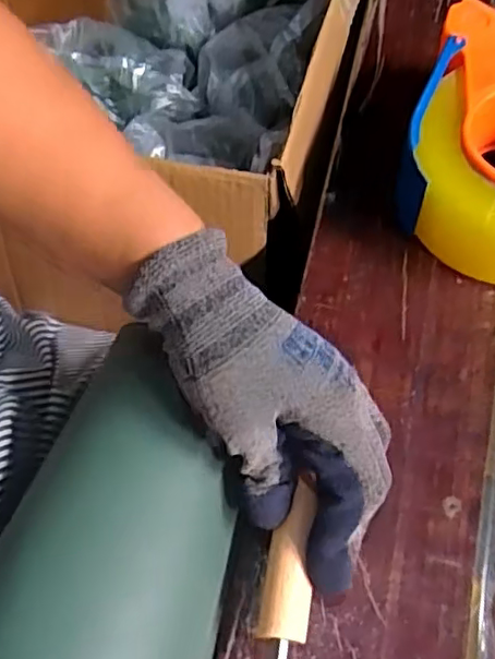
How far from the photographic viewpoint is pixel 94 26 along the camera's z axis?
2.098 feet

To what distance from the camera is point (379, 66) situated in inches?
18.57

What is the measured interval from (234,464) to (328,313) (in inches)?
4.63

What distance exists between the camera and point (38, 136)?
0.271 meters

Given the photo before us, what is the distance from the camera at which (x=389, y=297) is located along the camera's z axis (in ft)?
1.276

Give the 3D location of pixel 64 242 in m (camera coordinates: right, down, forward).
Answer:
(-0.082, -0.039, 0.293)

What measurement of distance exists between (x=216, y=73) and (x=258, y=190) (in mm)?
203

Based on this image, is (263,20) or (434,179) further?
(263,20)

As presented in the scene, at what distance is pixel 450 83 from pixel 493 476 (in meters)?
0.235

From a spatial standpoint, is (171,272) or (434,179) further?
(434,179)

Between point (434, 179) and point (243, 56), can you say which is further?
point (243, 56)

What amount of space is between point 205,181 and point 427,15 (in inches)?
9.08

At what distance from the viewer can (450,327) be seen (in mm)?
374

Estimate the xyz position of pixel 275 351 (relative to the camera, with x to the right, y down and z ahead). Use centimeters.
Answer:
(1.2, 1.0, 26.7)

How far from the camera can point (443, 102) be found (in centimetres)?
38.0

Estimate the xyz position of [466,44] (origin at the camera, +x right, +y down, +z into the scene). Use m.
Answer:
(0.135, -0.175, 0.394)

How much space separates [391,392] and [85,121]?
21.2 cm

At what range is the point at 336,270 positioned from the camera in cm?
39.8

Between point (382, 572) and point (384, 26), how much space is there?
399 mm

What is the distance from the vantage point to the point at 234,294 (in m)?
0.272

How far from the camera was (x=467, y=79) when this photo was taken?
38.6 cm

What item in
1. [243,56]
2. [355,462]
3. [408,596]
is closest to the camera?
[355,462]

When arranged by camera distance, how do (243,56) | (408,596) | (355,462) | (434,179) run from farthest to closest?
(243,56), (434,179), (408,596), (355,462)
